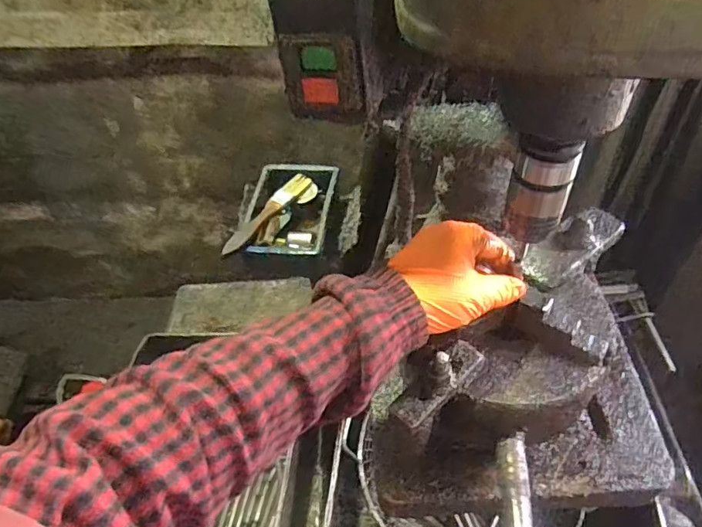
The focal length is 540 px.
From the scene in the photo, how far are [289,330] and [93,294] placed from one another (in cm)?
177.1

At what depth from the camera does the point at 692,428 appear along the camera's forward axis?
1.329m

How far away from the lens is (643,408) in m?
0.509

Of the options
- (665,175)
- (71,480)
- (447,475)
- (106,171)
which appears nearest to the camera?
(71,480)

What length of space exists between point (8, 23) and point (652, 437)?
1401mm

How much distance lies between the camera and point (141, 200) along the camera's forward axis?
158.8cm

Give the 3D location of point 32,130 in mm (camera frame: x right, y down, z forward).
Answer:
(-825, -343, 1494)

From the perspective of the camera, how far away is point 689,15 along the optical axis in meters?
0.213

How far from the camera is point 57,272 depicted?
182.5cm

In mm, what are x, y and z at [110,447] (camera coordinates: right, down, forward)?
(-121, 94, 280)

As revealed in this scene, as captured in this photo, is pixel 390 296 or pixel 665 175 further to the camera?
pixel 665 175

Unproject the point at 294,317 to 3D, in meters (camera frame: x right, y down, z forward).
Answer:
(-0.038, 0.038, 0.371)

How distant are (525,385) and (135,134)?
1308 millimetres

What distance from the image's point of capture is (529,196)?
0.392m

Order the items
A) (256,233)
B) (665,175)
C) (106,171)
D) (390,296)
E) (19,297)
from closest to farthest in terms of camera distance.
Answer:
(390,296)
(256,233)
(665,175)
(106,171)
(19,297)

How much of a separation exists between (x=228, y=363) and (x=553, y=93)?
0.250m

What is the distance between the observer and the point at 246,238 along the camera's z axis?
24.33 inches

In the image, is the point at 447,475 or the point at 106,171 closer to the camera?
the point at 447,475

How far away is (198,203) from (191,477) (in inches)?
54.04

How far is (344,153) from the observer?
1464mm

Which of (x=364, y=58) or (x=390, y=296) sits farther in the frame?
(x=390, y=296)

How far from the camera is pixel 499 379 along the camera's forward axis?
451mm

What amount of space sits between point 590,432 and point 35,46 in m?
1.314
